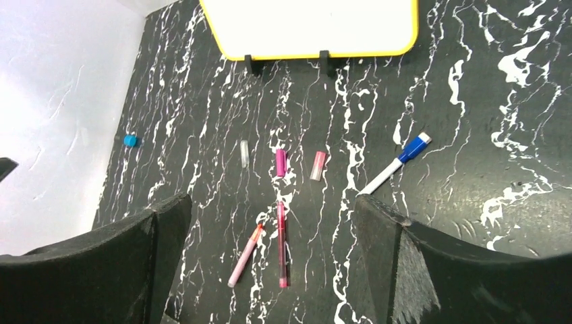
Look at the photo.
Were the wrist camera rolled upside down about its lens axis, would the blue-ended white pen seen at (415, 146) show up to the right or left of the pink pen seen at (251, 244)?

Left.

Which side edge of the image is the pink pen seen at (251, 244) not nearer to than the blue-ended white pen seen at (415, 146), right or left?

Right.

